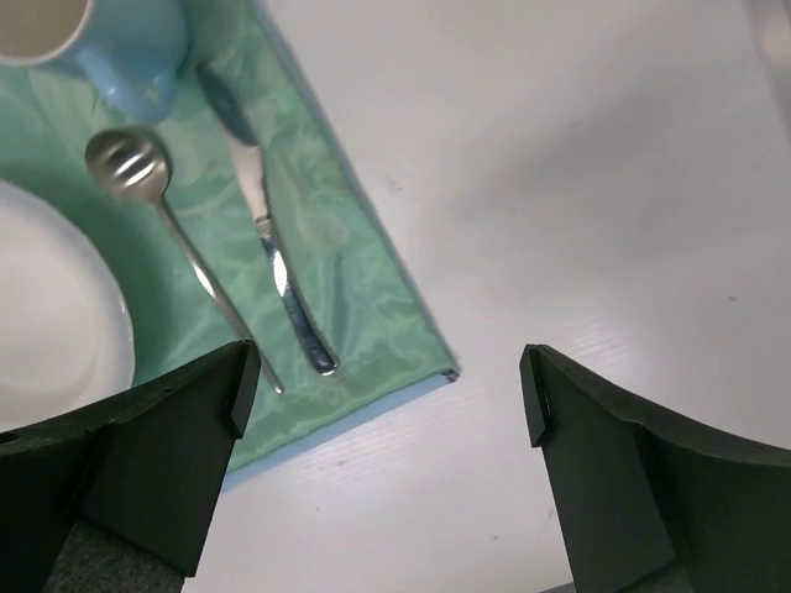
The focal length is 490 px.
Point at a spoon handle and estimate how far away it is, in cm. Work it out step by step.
Position in the image: (207, 278)
Edges: (157, 203), (282, 392)
Size in pixels = √((282 − 157)² + (392 − 203)²) = 227 px
True size ≈ 15.9 cm
Depth = focal length × true size / size in pixels = 490 × 15.9 / 227 = 34.3 cm
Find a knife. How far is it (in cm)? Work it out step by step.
Position in the image: (237, 130)
Edges: (214, 73), (327, 374)
Size in pixels = √((327 − 214)² + (374 − 73)²) = 322 px
True size ≈ 21.5 cm
Depth = focal length × true size / size in pixels = 490 × 21.5 / 322 = 32.7 cm
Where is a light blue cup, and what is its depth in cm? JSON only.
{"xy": [125, 46], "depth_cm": 23.0}
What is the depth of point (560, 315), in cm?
33.1
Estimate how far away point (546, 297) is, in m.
0.329
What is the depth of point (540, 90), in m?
0.301
